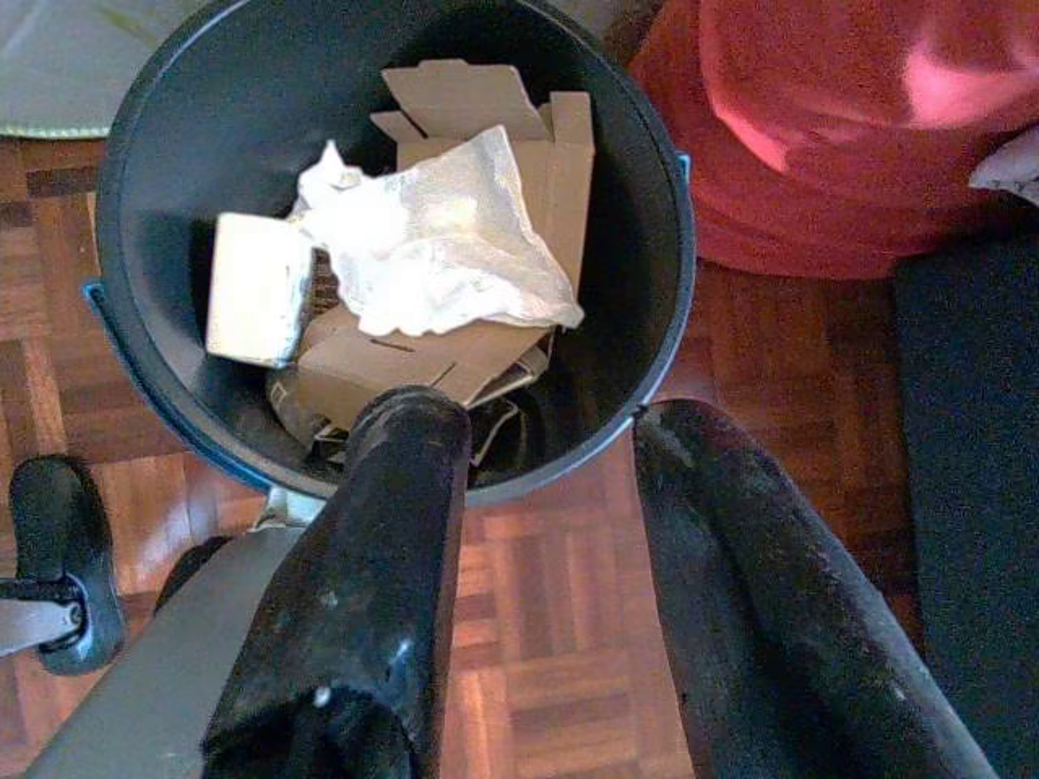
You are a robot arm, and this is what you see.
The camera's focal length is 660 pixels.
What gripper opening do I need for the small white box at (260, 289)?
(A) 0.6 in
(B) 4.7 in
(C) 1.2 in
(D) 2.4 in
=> (D) 2.4 in
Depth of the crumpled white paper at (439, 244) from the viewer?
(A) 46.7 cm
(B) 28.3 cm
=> (A) 46.7 cm
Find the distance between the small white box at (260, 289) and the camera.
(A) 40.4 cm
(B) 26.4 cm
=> (A) 40.4 cm
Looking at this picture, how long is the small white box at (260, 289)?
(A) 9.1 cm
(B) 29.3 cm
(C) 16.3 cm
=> (A) 9.1 cm
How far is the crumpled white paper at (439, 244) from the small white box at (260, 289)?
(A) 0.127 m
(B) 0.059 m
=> (A) 0.127 m
